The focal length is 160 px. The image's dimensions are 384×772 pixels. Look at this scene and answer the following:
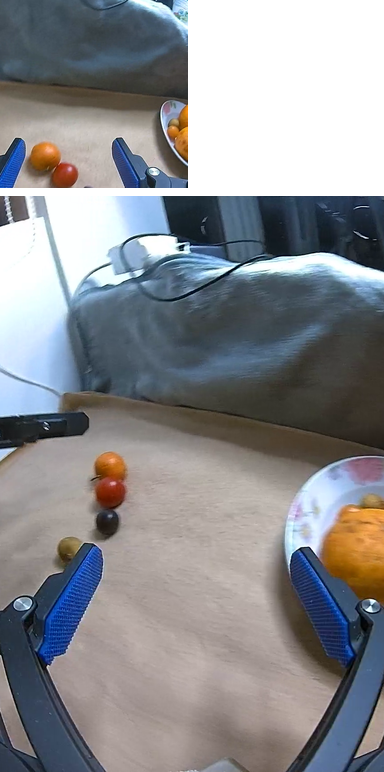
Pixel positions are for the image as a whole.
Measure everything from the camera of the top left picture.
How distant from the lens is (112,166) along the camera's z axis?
21.4 centimetres

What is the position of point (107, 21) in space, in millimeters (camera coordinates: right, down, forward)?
(22, -105, 213)

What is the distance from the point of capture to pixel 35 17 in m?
0.190

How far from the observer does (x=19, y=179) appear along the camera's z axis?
156 mm

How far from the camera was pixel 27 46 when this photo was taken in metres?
0.215

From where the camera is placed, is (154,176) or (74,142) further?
(74,142)

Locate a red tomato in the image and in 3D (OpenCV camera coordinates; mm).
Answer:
(64, 174), at (-31, 92, 163)

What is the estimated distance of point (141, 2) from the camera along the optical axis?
0.224 metres

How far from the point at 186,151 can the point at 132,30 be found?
0.223 m

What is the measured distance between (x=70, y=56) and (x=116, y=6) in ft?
0.338

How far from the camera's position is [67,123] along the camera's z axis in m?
0.241

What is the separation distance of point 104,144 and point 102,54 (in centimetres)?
13.9

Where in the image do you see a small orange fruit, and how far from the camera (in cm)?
(44, 155), 16.6 cm

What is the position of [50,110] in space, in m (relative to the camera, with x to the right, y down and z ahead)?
(-0.070, 0.027, 0.246)

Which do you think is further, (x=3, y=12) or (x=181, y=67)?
(x=181, y=67)

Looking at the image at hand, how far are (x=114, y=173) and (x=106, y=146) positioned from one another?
0.045 metres

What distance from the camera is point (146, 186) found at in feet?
0.225

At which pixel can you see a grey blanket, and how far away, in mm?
(72, 36), 214 mm

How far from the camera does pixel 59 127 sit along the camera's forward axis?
0.757ft

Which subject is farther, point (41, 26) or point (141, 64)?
point (141, 64)
